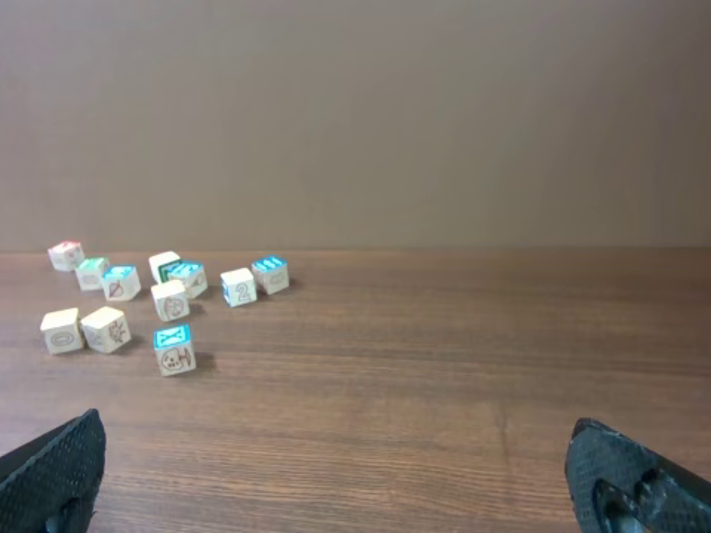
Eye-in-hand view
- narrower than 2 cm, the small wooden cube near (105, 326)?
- No.
